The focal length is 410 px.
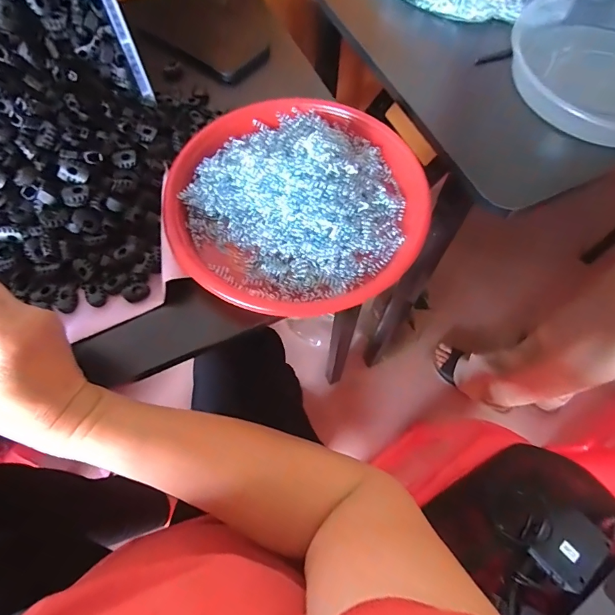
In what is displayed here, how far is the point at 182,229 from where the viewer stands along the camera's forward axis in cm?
37.0

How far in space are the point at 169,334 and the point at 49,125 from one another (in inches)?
8.06

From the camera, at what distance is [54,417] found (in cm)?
26.6

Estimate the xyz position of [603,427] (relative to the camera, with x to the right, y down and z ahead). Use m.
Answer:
(0.747, 0.302, 1.027)

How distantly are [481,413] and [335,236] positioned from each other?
89.1 cm

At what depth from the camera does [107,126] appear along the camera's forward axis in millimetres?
375

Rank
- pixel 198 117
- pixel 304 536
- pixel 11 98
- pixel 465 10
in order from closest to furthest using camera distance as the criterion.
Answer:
pixel 304 536 → pixel 11 98 → pixel 198 117 → pixel 465 10

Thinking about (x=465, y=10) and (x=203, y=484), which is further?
(x=465, y=10)

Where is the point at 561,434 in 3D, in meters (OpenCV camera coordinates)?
(0.697, 0.349, 1.116)

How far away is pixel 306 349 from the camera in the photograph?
3.583 ft

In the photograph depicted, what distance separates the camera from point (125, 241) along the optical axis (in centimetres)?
36.3

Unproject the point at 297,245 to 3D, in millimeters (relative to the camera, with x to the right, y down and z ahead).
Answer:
(-9, -56, 368)

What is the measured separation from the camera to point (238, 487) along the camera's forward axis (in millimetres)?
293

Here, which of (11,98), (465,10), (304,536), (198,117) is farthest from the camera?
(465,10)

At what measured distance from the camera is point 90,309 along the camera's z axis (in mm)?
352

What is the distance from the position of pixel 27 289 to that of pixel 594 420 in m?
1.25

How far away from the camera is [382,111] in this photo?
0.66 meters

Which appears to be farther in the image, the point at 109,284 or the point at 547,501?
the point at 547,501

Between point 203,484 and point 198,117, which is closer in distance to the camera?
point 203,484

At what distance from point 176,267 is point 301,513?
0.722ft

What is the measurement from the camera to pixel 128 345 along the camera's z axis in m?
0.34

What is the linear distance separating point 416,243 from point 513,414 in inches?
34.21

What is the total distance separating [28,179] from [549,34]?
0.63 meters
